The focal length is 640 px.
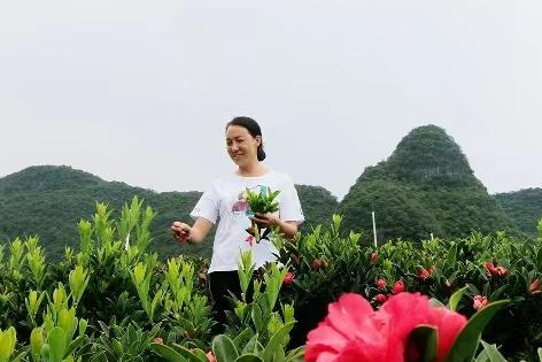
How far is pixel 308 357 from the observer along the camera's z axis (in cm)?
73

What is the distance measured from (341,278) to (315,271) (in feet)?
0.52

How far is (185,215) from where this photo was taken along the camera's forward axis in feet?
85.9

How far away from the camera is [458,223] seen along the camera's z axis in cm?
2761

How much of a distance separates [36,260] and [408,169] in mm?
37180

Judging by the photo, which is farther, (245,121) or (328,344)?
(245,121)

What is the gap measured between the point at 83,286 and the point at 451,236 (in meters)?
24.8

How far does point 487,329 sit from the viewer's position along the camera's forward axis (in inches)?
127

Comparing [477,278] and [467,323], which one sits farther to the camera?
[477,278]

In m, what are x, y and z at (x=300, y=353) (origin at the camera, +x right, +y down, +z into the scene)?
(0.05, 0.29, 1.08)

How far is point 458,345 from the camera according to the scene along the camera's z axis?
2.44ft

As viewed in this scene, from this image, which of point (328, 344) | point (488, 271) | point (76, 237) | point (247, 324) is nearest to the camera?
point (328, 344)

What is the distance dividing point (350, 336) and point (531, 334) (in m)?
2.84

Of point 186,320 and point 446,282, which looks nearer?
point 186,320

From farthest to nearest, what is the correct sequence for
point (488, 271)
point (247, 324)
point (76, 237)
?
point (76, 237)
point (488, 271)
point (247, 324)

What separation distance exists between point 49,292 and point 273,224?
49.1 inches

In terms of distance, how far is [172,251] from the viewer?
19586 millimetres

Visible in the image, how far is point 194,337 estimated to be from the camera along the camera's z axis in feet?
6.62

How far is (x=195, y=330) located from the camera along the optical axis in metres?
2.05

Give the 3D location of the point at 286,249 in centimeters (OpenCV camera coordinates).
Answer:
(9, 41, 385)

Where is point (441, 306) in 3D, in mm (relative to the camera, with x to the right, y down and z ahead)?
(230, 169, 863)

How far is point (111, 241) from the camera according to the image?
11.2ft

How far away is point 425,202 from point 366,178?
11.5 feet
